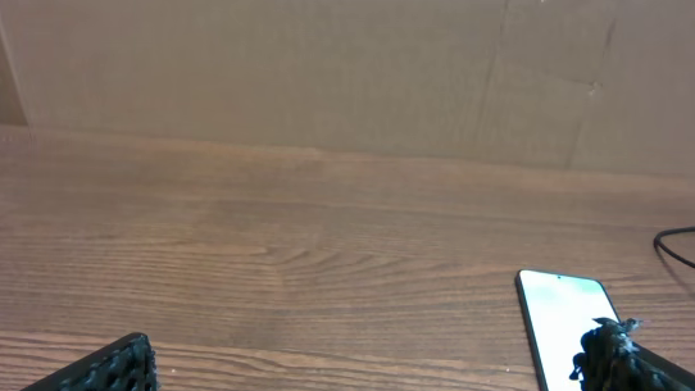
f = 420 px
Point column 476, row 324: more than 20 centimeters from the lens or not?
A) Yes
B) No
A) Yes

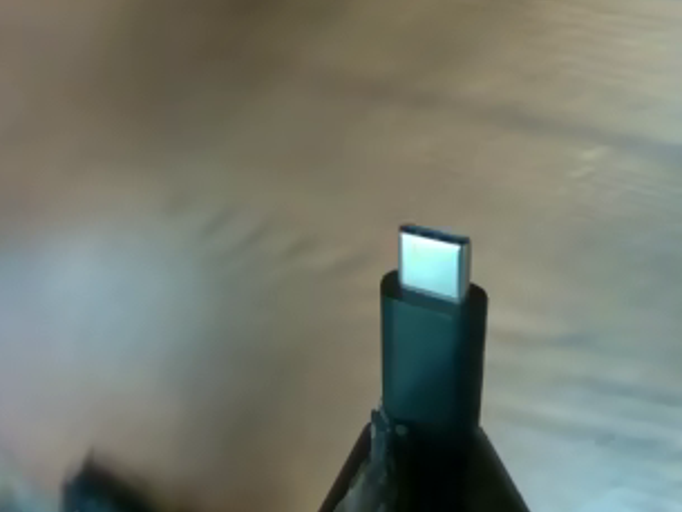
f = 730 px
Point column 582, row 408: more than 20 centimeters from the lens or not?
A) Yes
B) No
A) Yes

